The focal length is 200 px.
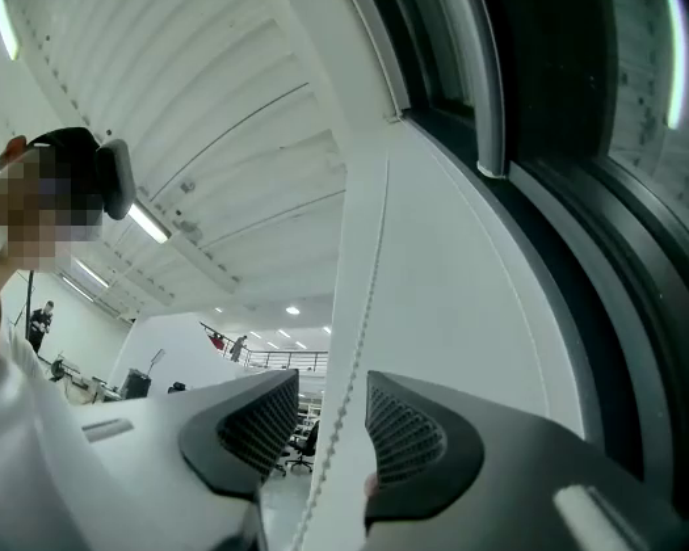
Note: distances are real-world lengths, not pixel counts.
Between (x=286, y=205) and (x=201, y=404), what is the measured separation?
1.551 metres

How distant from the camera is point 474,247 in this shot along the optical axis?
20.2cm

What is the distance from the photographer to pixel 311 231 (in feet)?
5.319

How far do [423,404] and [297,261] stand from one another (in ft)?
6.325

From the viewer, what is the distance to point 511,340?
13.4 cm

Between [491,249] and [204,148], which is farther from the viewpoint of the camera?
[204,148]

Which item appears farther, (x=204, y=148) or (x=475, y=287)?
(x=204, y=148)

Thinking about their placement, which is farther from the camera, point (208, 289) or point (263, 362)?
point (263, 362)

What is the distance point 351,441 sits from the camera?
0.134 m

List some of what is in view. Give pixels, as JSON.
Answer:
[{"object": "bead chain", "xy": [344, 406]}]

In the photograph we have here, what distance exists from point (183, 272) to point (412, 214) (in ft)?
9.651

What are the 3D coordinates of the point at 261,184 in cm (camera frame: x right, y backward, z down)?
(-59.4, -129.8, -66.8)

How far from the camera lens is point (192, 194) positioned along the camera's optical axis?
133.5 centimetres

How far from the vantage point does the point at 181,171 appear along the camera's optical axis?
45.74 inches

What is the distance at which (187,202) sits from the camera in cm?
138.9

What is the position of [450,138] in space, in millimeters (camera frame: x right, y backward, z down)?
(231, -352, -293)

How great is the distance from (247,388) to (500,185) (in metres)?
0.338

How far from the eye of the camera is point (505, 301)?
0.507 ft
